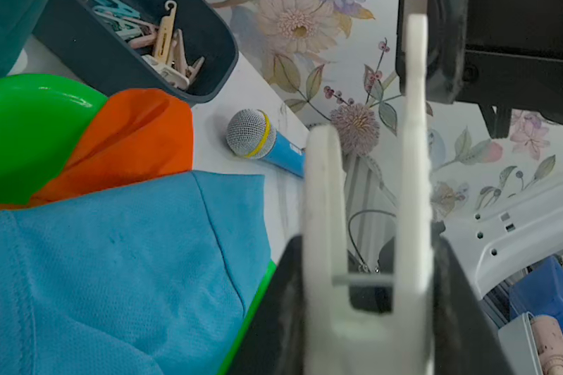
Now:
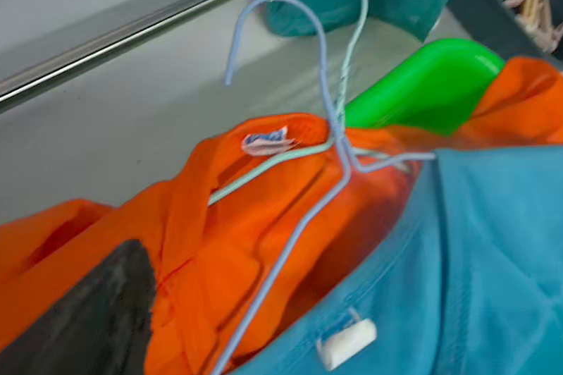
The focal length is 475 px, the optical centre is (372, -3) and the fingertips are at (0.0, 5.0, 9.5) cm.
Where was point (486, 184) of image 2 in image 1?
[60, 241]
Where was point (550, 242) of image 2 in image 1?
[157, 286]
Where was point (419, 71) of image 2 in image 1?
out of view
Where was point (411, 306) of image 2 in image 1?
out of view
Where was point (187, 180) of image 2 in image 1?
out of view
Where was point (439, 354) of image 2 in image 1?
out of view
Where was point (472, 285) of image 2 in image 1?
out of view
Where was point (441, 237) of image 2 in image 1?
out of view
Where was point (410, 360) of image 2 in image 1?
out of view
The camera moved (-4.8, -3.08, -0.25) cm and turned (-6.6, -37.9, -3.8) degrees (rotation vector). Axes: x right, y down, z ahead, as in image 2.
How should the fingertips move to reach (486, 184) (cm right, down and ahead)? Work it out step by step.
Same point in image 1: (60, 241)
Lens distortion: small
With the camera's turn undone = (60, 241) rotated by (6.6, 37.9, 3.8) degrees = (405, 134)
Parallax in x = 405 - 486 = -81 px
Pixels from centre = 405 - 372 = 33 px
Depth = (focal length * move right - pixels from centre * move ahead) / parallax = (475 * (-4.8) - 33 * (-0.25)) / (-81) = (-2280 - (-8.25)) / (-81) = -2271.75 / (-81) = 28.0 cm
Right of the camera ~ 6.7 cm
Down from the camera ~ 10.3 cm
Offset = (right, down, depth) - fingertips = (6.7, 10.3, 28.0) - (0.0, 5.0, 9.5) = (6.7, 5.3, 18.5) cm
Between the fingers? no
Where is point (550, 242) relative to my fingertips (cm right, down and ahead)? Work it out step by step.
Same point in image 1: (157, 286)
Lens distortion: small
With the camera's turn undone = (157, 286) rotated by (6.6, 37.9, 3.8) degrees = (474, 195)
Parallax in x = 474 - 550 = -76 px
Pixels from centre = 474 - 372 = 102 px
Depth = (focal length * move right - pixels from centre * move ahead) / parallax = (475 * (-4.8) - 102 * (-0.25)) / (-76) = (-2280 - (-25.5)) / (-76) = -2254.5 / (-76) = 29.7 cm
Right of the camera ~ 11.1 cm
Down from the camera ~ 14.3 cm
Offset = (right, down, depth) - fingertips = (11.1, 14.3, 29.7) - (0.0, 5.0, 9.5) = (11.1, 9.3, 20.2) cm
Between the fingers? no
